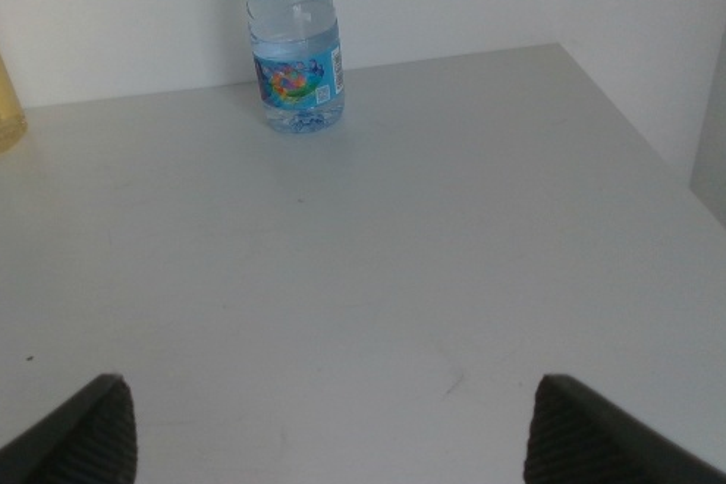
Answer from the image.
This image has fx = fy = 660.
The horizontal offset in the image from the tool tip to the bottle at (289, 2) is 1.4 centimetres left.
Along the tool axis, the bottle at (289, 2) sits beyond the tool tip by 39.4 centimetres.
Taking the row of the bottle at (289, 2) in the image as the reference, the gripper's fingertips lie below it.
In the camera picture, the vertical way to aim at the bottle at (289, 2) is up.
